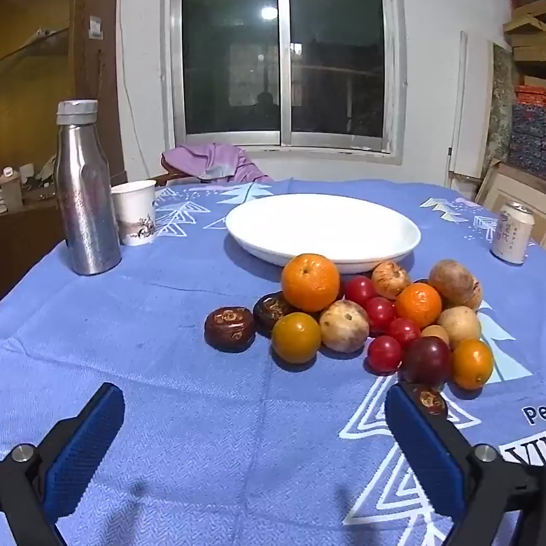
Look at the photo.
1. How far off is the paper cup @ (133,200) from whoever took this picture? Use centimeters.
43.3
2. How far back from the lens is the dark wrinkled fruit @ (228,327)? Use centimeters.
25.1
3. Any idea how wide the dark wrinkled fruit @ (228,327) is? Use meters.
0.042
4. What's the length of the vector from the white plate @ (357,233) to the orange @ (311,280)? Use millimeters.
261
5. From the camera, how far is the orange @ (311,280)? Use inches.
9.7
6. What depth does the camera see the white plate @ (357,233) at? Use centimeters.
46.4
